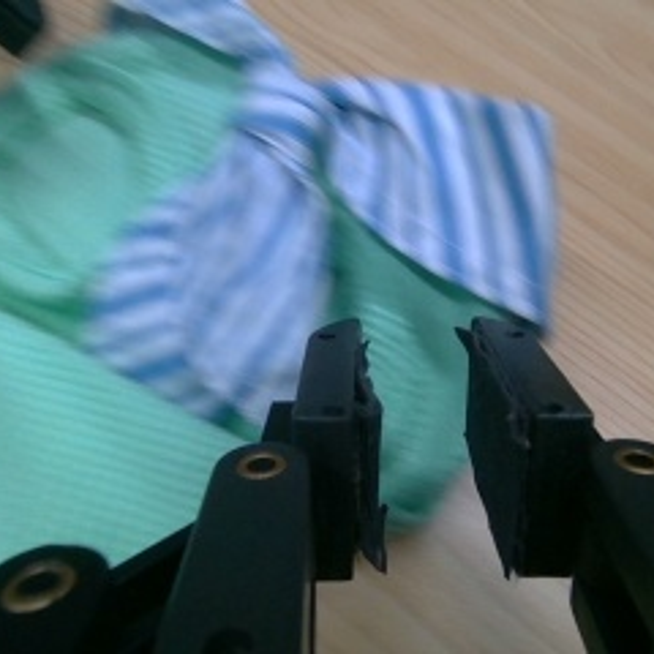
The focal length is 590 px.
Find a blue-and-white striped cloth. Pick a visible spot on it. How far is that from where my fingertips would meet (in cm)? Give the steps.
Where the fingertips would meet: pixel (413, 372), depth ≈ 11.2 cm
Blue-and-white striped cloth: pixel (254, 298), depth ≈ 12.0 cm
Ahead = object depth − fingertip depth = 12.0 − 11.2 = 0.8 cm
Right of the fingertips ≈ -3.1 cm
Down from the fingertips ≈ -1.4 cm
Straight-line distance = √(ahead² + right² + down²) = √(0.8² + (-3.1)² + (-1.4)²) = 3.5 cm
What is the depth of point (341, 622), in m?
0.12
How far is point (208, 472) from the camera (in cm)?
10.8
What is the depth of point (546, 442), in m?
0.07
